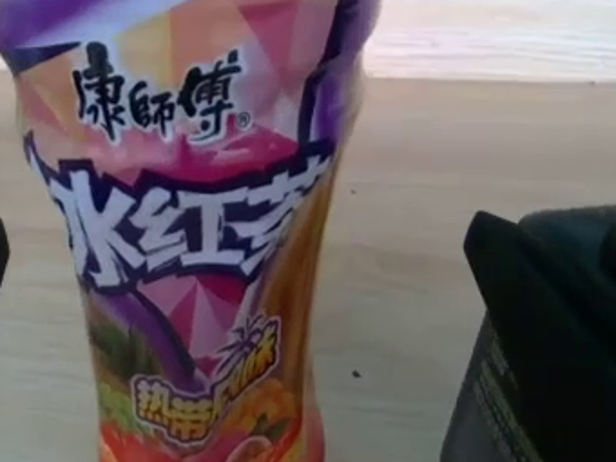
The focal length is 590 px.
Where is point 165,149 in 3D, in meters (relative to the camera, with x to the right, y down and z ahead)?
(-0.020, -0.011, 0.079)

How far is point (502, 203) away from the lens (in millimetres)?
325

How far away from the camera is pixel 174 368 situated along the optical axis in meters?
0.109

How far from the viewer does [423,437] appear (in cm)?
20.7

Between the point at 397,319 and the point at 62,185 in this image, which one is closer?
the point at 62,185

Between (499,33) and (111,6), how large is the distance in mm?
414

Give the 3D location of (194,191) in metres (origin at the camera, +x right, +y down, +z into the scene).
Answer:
(-0.016, -0.006, 0.084)

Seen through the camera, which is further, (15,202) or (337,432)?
(15,202)

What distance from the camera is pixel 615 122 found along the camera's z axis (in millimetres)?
407

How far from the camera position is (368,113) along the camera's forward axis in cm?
40.3

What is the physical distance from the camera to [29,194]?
311mm

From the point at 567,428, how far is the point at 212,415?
0.063m

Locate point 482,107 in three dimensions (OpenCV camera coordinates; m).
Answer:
(0.111, -0.080, 0.417)

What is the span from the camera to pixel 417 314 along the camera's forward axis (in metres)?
0.256

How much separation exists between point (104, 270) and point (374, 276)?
18.9cm

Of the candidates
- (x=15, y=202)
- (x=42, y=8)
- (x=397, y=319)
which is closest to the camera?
(x=42, y=8)

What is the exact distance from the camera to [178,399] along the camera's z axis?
0.114 meters

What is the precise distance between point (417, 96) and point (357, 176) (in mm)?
115

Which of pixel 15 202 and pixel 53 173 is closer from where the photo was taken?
pixel 53 173

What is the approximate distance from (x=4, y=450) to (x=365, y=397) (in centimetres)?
12.9

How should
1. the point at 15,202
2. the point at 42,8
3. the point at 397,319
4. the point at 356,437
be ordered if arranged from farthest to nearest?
the point at 15,202 > the point at 397,319 > the point at 356,437 > the point at 42,8

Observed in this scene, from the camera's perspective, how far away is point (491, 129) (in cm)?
39.1

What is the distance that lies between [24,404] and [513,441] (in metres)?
0.160
